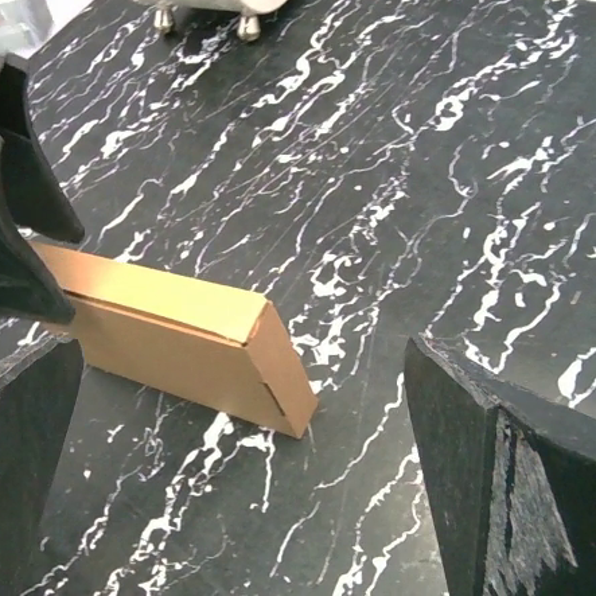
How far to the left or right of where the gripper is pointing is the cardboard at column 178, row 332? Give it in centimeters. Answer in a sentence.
The arm's lateral step to align the jaws with the cardboard at column 178, row 332 is 4.1 cm left.

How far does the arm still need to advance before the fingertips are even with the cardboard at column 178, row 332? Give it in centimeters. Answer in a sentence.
Moving straight along its axis, the tool tip reaches the level of the cardboard at column 178, row 332 after 10.2 cm.

